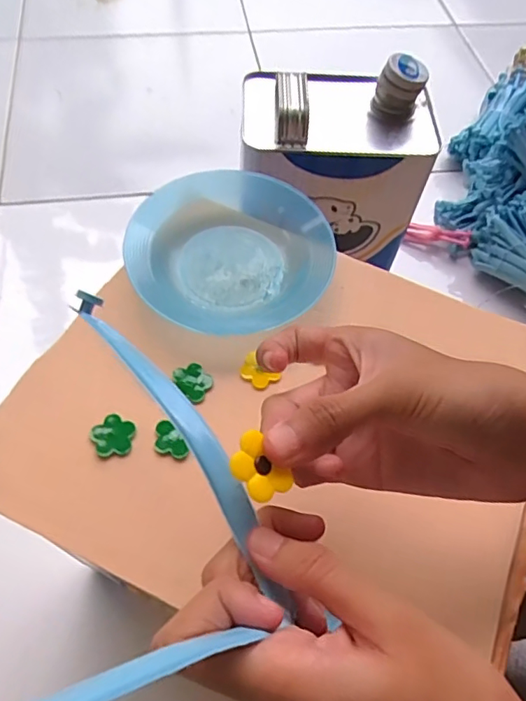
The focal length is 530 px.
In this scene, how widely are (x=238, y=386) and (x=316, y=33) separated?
820mm

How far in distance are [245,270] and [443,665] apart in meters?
0.25

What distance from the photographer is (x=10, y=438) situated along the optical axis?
0.916 ft

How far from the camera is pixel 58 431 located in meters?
0.28

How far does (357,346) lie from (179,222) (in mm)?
188

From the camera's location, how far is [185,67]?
1.02 m

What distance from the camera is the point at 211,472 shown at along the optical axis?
7.28 inches

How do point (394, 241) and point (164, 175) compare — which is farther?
point (164, 175)

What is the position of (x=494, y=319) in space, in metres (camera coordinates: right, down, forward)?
(0.148, -0.020, 0.336)

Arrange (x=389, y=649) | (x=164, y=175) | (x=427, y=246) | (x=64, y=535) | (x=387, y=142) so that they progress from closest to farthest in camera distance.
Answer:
(x=389, y=649) → (x=64, y=535) → (x=387, y=142) → (x=427, y=246) → (x=164, y=175)

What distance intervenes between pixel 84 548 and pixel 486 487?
0.613 feet

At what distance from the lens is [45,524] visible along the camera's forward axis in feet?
0.85

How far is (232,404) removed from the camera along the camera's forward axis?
303 millimetres

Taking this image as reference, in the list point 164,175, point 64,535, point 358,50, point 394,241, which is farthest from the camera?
point 164,175

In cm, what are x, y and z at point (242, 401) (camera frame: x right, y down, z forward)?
(-1.2, 2.9, 30.4)

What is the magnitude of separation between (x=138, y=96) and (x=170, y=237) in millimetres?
956

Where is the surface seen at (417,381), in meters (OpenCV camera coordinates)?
(0.055, 0.011, 0.188)

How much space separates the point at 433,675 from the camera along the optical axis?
15.1 cm

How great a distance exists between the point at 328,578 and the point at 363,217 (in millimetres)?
382

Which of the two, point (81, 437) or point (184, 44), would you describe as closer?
point (81, 437)

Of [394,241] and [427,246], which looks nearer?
[394,241]

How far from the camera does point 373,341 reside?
0.22 m

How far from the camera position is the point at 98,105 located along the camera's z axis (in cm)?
120.7
